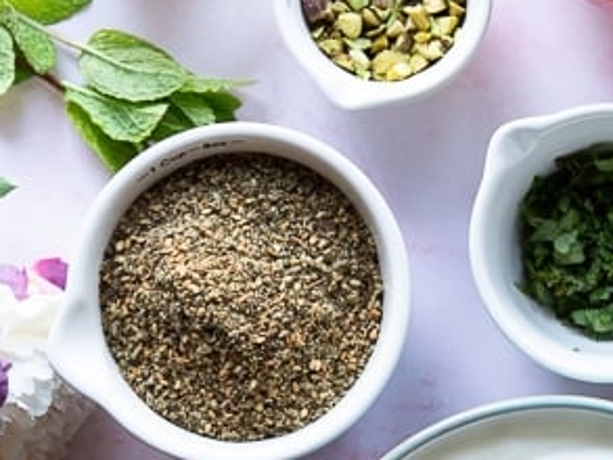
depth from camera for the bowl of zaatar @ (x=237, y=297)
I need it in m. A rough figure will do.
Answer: Around 0.66 m.
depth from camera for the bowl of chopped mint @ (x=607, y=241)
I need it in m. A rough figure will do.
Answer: Around 0.68 m.
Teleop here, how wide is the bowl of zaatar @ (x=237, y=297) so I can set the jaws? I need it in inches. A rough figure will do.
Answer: Just about 4 in.
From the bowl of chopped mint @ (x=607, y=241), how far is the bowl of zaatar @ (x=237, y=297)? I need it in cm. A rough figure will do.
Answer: 11 cm or so.
